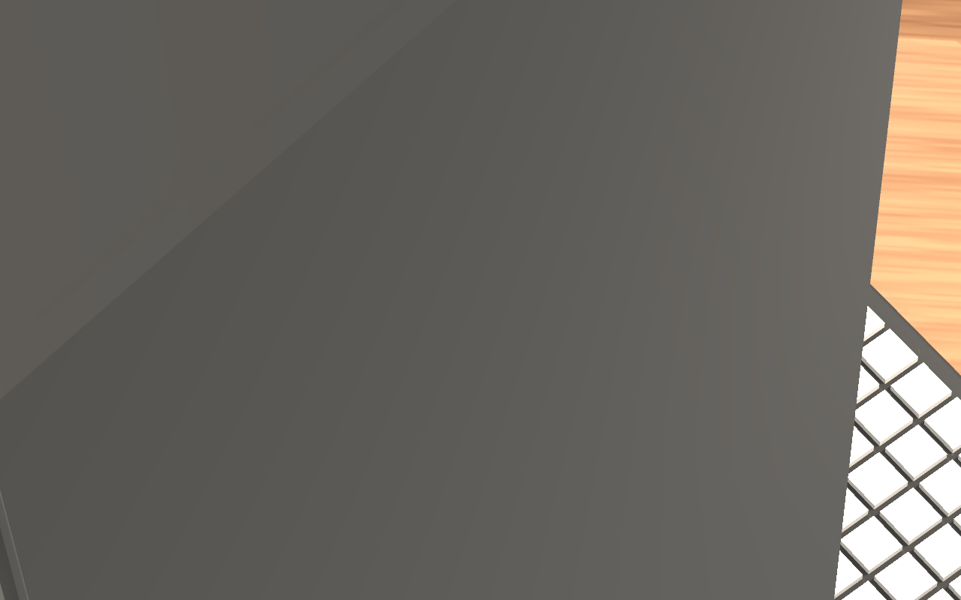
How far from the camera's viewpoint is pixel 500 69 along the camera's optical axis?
864 millimetres

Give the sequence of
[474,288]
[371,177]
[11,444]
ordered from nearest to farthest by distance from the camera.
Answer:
[11,444] < [371,177] < [474,288]

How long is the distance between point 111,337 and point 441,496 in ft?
0.676

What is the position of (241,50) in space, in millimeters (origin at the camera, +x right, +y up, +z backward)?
(-50, 52, -822)

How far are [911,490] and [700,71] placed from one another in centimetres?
50.6

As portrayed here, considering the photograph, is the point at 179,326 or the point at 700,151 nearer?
the point at 179,326

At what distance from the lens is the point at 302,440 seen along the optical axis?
0.902 m

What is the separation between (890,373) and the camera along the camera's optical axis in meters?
1.458

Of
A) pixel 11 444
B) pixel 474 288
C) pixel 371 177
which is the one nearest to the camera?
pixel 11 444

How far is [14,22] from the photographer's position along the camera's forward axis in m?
0.827

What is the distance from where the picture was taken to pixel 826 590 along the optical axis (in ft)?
4.275

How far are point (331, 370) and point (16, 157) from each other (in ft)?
0.370

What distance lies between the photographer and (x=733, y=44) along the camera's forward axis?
0.958m

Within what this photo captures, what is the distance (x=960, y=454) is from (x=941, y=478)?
0.51 inches

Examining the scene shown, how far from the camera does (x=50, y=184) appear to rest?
2.641 ft

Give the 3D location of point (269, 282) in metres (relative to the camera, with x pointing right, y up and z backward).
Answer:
(-0.045, 0.004, -0.839)

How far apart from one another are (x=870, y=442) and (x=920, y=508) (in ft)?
0.112

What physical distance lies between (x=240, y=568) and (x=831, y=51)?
0.706ft

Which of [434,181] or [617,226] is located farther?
[617,226]

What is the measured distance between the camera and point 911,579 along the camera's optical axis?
1.412 metres

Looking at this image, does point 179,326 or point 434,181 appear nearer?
point 179,326

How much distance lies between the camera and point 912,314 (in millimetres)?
1491

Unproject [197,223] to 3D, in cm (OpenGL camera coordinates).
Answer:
(-5.8, 1.6, -79.8)
